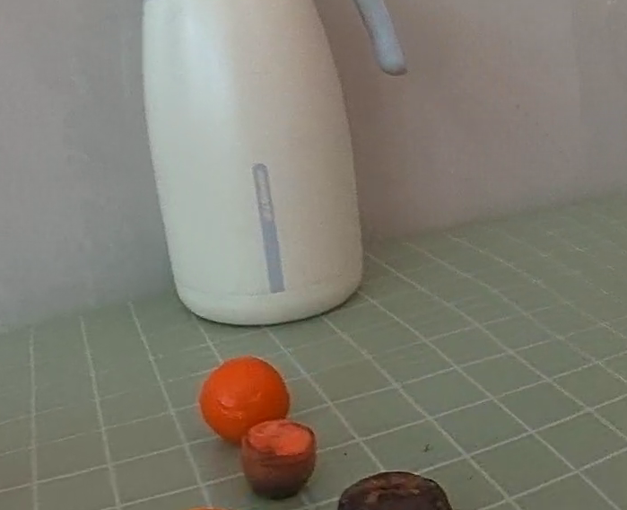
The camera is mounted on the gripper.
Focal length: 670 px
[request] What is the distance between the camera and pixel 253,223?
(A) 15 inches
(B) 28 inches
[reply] A
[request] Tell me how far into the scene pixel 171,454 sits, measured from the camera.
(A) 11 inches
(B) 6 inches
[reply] A
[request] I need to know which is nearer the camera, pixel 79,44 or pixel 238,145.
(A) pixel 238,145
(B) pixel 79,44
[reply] A
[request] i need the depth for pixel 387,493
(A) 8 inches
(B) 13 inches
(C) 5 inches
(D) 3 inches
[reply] A
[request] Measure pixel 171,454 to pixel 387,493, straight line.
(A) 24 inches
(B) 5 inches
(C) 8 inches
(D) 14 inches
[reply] B
